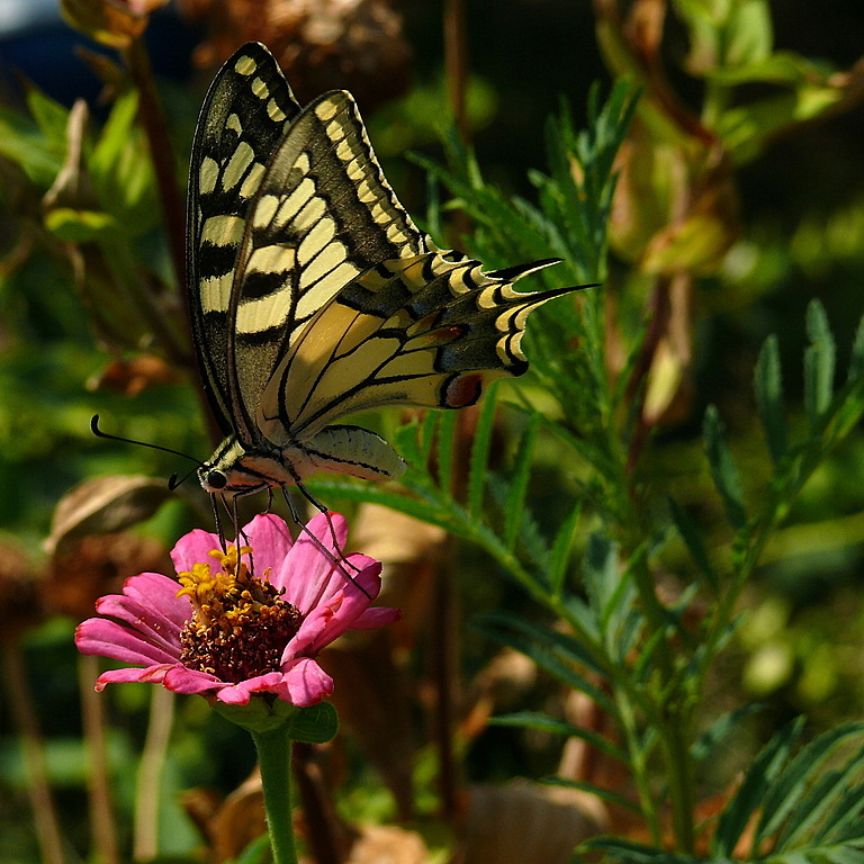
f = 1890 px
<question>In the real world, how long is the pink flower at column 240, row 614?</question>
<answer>3.5 centimetres.</answer>
